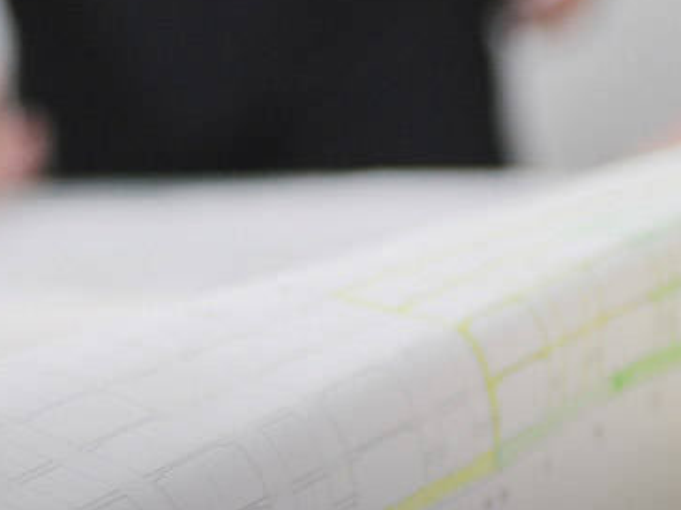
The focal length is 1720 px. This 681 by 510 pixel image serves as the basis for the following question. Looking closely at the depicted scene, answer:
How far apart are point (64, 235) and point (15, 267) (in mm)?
159

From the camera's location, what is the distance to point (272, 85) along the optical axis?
1769 mm

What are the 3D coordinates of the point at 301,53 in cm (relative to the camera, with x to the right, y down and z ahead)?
(-4, -21, 175)

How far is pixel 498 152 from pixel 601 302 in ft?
3.21

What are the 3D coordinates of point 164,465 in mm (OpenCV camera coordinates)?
(-59, 71, 576)

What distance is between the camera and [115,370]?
0.64 metres

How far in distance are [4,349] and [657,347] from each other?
0.29m

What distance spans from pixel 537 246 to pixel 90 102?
113 cm

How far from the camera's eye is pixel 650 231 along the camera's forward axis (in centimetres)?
76

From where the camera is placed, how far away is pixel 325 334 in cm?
68

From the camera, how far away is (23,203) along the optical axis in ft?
5.47

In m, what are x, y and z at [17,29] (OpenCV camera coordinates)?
(-0.34, -0.24, 1.78)

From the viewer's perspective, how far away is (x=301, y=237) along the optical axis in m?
1.31

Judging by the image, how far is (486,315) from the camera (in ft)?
2.25

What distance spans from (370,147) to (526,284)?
1.06 meters

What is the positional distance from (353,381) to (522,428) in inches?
3.3

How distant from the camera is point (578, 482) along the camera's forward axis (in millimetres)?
705

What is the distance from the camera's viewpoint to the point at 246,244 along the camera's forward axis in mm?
1296
